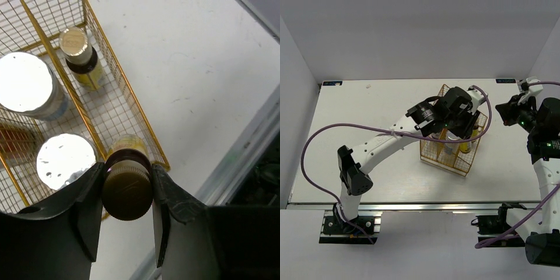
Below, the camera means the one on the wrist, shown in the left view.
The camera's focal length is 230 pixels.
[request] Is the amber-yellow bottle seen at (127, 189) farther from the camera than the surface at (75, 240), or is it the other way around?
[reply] Looks like the amber-yellow bottle seen at (127, 189).
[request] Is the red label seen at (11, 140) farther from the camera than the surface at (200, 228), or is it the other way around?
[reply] Looks like the red label seen at (11, 140).
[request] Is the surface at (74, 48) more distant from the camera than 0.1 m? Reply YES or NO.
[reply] YES
